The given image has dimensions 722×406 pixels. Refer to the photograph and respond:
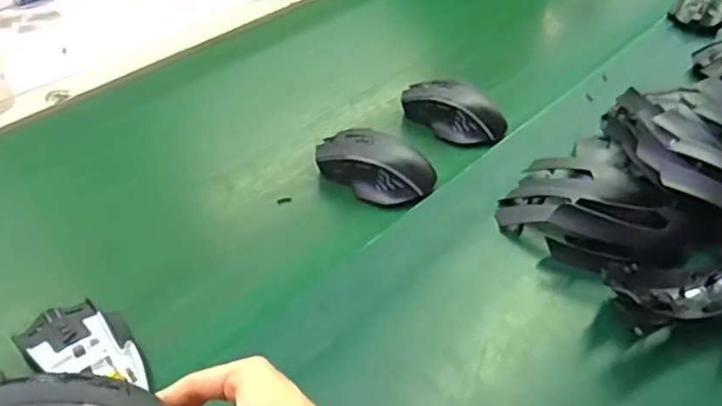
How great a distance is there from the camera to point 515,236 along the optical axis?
0.580m

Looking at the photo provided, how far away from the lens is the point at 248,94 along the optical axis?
0.787m

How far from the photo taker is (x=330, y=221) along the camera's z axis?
2.122 ft

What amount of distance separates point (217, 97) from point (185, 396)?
45.1cm

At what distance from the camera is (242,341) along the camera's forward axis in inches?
19.51

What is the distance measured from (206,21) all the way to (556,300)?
619 mm

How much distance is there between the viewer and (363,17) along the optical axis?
926 millimetres

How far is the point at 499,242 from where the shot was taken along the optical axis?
0.568m

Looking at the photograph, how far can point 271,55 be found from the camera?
0.814 meters

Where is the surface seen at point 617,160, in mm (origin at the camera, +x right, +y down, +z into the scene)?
(228, -38, 591)

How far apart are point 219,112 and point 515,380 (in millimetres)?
468

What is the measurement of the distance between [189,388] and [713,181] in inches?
16.83

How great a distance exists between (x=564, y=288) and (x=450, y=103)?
23.2 centimetres

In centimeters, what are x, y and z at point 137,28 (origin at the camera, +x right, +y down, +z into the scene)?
(-29.6, -23.0, 88.1)

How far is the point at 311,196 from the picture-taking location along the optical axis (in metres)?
0.644

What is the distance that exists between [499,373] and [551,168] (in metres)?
0.227

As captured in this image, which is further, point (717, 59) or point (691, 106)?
point (717, 59)

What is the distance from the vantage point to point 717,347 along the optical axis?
1.560 ft

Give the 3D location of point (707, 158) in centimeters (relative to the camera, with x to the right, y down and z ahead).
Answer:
(28.6, -3.6, 54.8)
